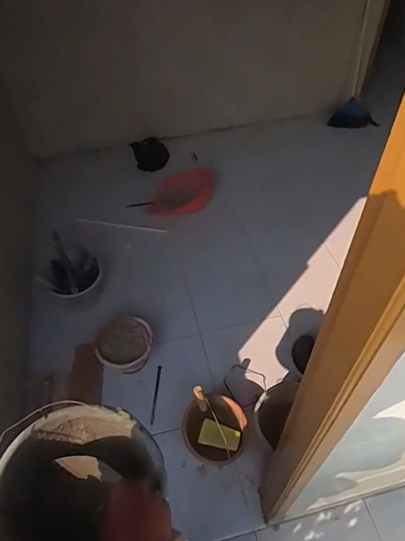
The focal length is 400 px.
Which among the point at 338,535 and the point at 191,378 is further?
the point at 191,378

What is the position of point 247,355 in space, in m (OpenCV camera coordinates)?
(0.192, 0.368, 1.713)

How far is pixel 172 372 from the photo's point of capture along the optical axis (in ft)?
5.488

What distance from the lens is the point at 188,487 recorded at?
4.529ft

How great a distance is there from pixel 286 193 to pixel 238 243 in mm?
493

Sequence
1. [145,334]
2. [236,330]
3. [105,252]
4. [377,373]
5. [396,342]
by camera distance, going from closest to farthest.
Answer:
[396,342]
[377,373]
[145,334]
[236,330]
[105,252]

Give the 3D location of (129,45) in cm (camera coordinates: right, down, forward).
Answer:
(-27.8, -85.2, 150.7)

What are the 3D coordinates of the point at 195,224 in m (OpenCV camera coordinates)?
(-0.042, -0.256, 2.222)

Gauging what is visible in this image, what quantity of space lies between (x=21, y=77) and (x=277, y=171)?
1669 millimetres

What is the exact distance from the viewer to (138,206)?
224.1 cm

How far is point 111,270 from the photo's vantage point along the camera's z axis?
83.38 inches

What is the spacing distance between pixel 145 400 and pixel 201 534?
1.609ft

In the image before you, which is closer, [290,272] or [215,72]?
[215,72]

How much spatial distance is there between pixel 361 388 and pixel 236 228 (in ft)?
5.933

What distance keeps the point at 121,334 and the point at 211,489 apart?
655 mm

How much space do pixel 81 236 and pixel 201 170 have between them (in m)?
0.753

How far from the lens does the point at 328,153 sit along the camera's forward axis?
2.425 meters

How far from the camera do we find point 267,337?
69.58 inches

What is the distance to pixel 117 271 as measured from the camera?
2.122 m

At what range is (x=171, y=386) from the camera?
1.620 m

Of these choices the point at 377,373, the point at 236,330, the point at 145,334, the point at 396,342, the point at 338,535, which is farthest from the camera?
the point at 236,330

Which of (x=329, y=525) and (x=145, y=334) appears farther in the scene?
(x=145, y=334)

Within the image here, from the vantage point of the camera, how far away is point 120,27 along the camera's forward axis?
1.361m
